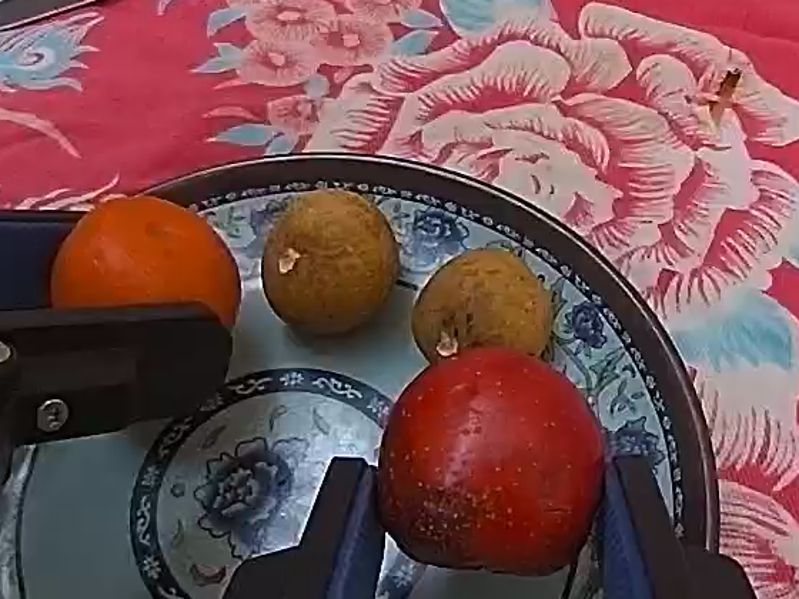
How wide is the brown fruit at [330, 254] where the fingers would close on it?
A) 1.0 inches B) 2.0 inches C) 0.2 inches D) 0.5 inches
A
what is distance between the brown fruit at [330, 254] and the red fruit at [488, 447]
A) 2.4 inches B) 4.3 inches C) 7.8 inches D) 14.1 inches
A
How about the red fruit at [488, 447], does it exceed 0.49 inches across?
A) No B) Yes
B
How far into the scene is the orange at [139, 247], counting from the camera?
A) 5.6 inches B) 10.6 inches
A
